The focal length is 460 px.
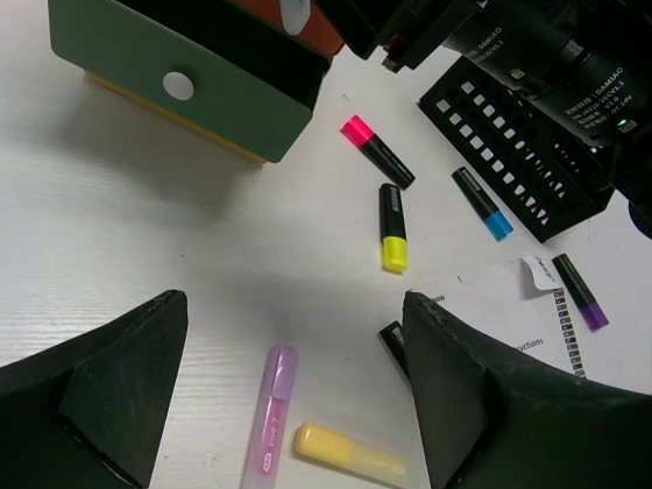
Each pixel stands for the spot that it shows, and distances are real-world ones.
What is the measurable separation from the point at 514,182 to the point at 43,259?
54.8cm

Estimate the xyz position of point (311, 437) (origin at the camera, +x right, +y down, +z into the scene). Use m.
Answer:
(-0.011, 0.149, 0.351)

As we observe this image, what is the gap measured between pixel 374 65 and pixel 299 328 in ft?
1.317

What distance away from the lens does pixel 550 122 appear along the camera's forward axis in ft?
1.797

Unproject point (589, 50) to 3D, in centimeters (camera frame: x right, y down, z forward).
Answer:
(11.9, -8.8, 21.0)

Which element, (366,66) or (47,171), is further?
(366,66)

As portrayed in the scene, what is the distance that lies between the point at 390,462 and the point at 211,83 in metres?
0.330

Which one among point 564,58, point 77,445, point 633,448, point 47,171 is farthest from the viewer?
point 47,171

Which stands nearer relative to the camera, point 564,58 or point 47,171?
point 564,58

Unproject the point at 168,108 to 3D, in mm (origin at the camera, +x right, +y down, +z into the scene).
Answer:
(-122, -105, 348)

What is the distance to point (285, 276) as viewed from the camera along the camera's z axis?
0.422 m

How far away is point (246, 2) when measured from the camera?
1.087ft

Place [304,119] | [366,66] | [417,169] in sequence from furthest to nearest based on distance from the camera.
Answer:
[366,66] → [417,169] → [304,119]

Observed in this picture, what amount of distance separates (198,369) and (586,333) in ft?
1.637

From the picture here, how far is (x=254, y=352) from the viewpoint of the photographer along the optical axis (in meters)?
0.376

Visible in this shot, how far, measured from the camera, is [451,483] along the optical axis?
0.098 metres

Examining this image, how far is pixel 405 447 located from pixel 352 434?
5.5cm

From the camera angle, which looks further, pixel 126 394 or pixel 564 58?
pixel 564 58

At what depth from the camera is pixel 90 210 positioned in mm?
363

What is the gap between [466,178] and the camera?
597 millimetres

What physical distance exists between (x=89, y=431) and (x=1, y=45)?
439 mm

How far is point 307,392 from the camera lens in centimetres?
38.3

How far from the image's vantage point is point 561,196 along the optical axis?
58.6 cm
